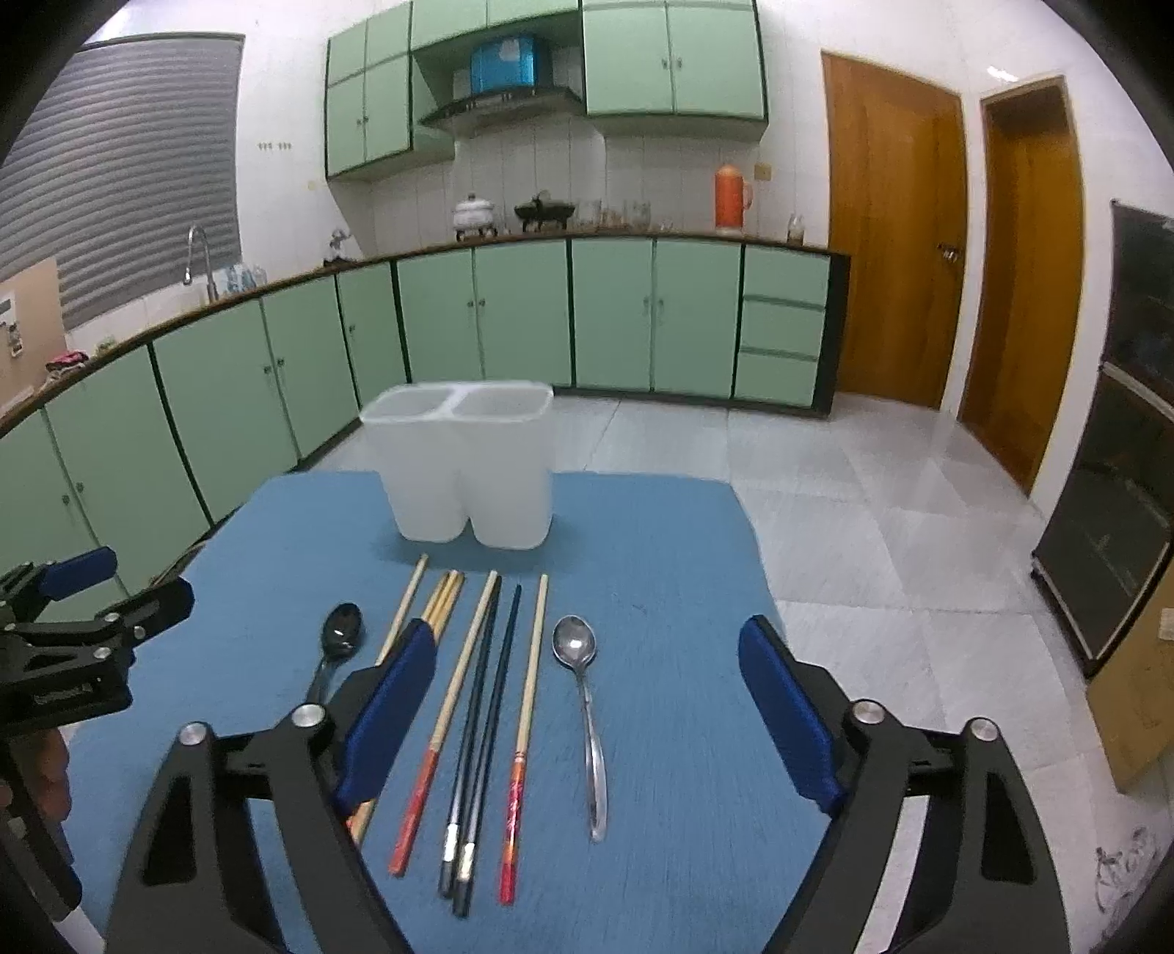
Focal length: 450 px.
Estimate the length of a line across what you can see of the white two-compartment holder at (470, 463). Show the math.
True span ≈ 13.6 cm
Edges: (458, 381), (458, 537)
Span in pixels = 537 - 381 = 156 px
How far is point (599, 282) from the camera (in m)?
1.799
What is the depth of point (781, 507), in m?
1.309
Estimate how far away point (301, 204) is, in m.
1.705
